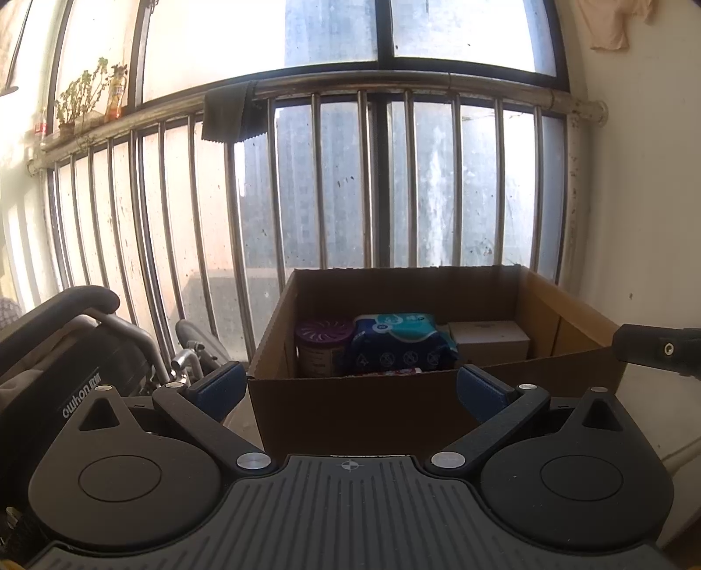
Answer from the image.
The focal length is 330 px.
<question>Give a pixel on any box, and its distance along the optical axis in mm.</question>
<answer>column 364, row 412, 197 millimetres</answer>
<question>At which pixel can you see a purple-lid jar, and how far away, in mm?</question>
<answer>column 322, row 347, 344 millimetres</answer>
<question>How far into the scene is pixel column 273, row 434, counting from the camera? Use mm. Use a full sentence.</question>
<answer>In this image, the depth of pixel column 273, row 434 is roughly 200 millimetres.</answer>
